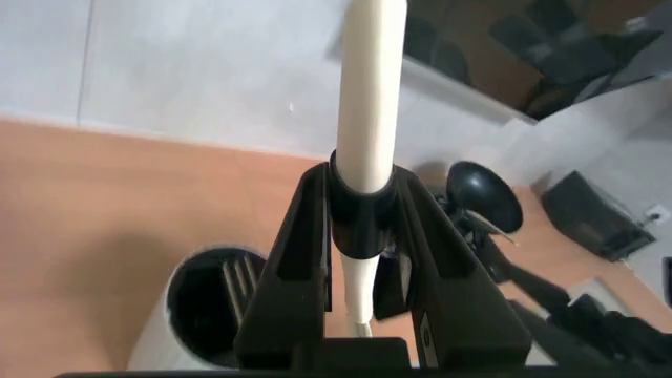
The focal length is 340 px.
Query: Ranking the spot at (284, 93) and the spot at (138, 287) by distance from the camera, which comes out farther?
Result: The spot at (284, 93).
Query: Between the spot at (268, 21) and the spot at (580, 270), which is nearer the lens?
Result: The spot at (268, 21).
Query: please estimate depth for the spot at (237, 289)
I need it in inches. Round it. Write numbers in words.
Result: Fourteen inches.
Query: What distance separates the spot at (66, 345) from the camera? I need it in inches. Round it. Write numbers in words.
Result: Sixteen inches.
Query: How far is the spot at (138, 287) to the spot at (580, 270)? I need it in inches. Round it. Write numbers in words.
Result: Fifty-two inches.
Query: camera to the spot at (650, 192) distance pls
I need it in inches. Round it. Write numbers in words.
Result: Fifty-three inches.
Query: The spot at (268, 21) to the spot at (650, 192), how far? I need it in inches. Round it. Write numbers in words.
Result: Sixty-three inches.
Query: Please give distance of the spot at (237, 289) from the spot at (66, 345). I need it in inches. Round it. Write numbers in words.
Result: Ten inches.
